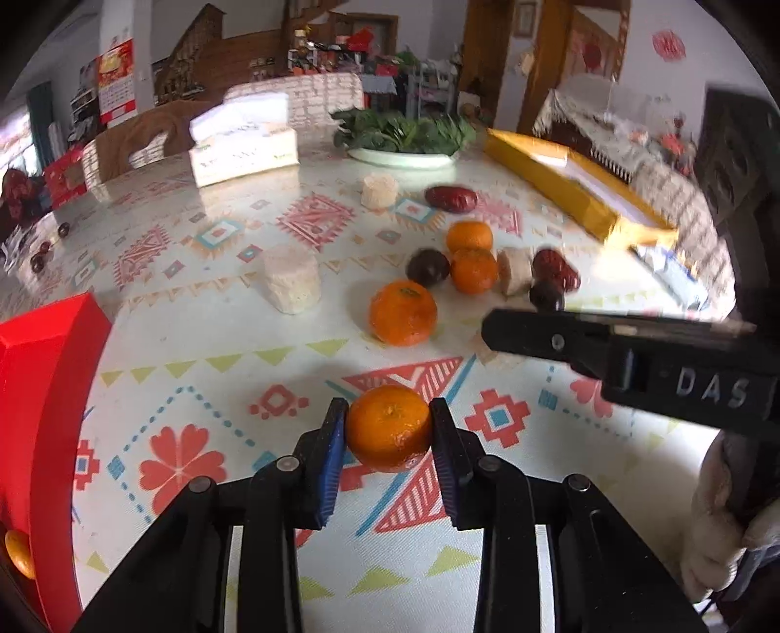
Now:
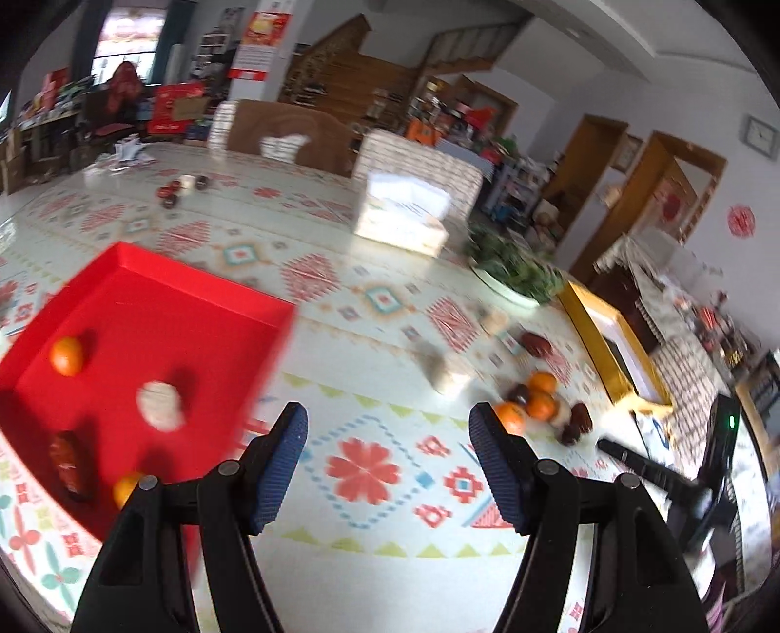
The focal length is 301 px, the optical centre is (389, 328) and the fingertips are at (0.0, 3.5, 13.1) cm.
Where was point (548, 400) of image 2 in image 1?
[482, 258]
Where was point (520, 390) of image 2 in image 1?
[428, 259]
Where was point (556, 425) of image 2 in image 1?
[512, 291]
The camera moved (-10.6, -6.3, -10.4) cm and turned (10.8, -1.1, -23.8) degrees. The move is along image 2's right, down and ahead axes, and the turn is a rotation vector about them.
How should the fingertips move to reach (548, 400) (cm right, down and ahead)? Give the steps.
In image 1: (482, 258)
Lens distortion: too large to triangulate
Depth by eye ≈ 28.7 cm
Right of the camera ≈ 17.3 cm
Down from the camera ≈ 7.9 cm
From the fingertips = (right, down, depth) - fingertips = (17.3, 7.9, 28.7) - (0.0, 3.5, 13.1) = (17.3, 4.4, 15.6) cm
Between the fingers? no
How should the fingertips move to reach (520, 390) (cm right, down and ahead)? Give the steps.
In image 1: (428, 259)
Lens distortion: too large to triangulate
Depth by eye ≈ 29.3 cm
Right of the camera ≈ 14.0 cm
Down from the camera ≈ 6.7 cm
From the fingertips = (right, down, depth) - fingertips = (14.0, 6.7, 29.3) - (0.0, 3.5, 13.1) = (14.0, 3.2, 16.2) cm
Between the fingers? no
